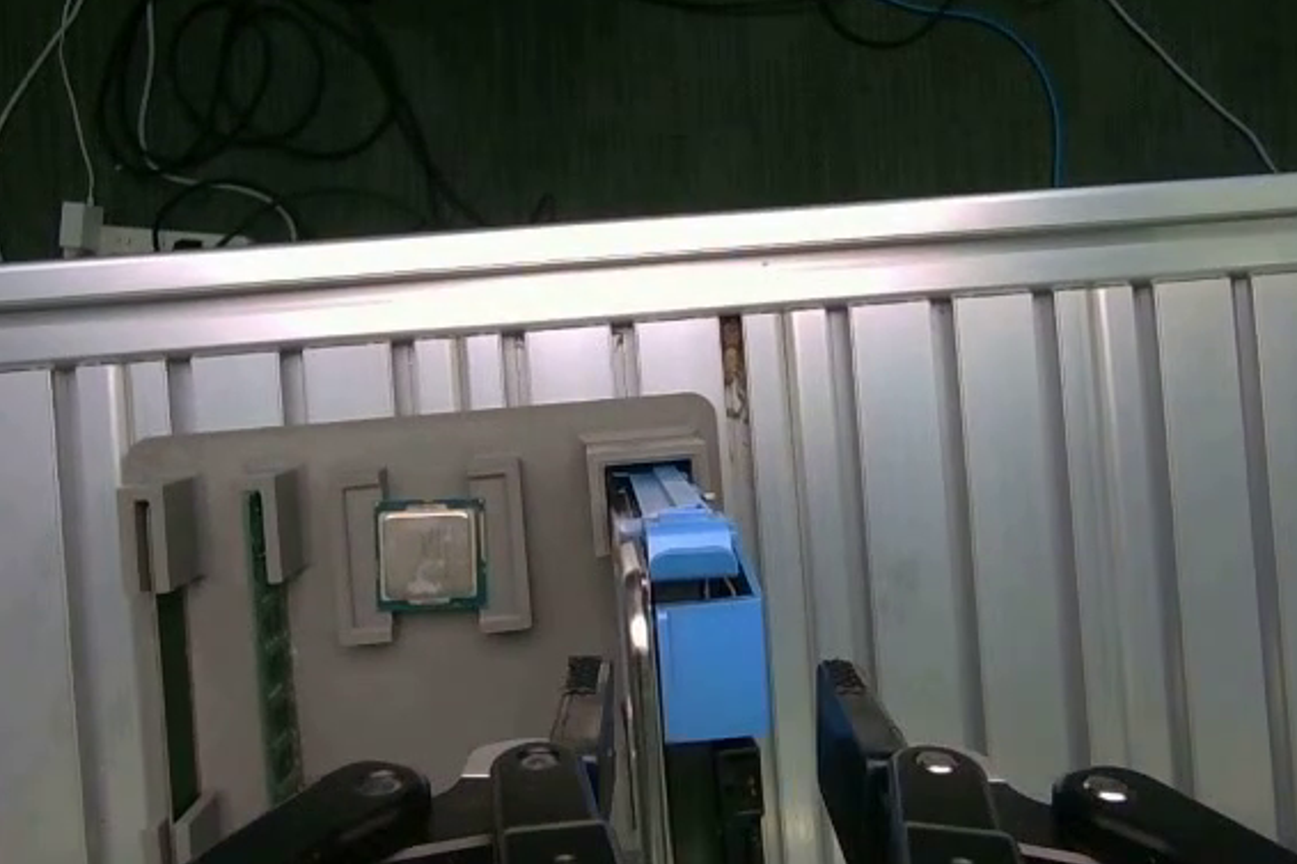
The span of the processor chip from edge to edge is 3.5 centimetres.
Seen from the camera, the processor chip lies at a depth of 30.6 centimetres.
